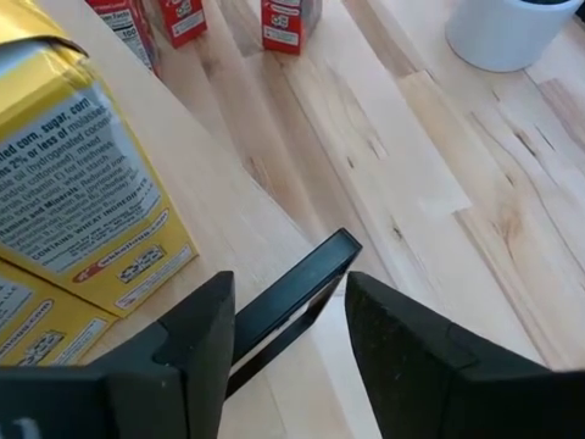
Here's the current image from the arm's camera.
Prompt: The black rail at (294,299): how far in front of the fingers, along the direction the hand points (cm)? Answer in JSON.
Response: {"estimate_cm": 2.2}

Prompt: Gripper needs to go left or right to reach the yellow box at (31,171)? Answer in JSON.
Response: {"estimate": "left"}

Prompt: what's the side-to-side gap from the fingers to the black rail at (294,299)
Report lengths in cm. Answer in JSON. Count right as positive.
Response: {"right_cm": 0.3}

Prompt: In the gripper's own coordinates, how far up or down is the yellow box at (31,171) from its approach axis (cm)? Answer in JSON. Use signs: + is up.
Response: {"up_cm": 3.9}

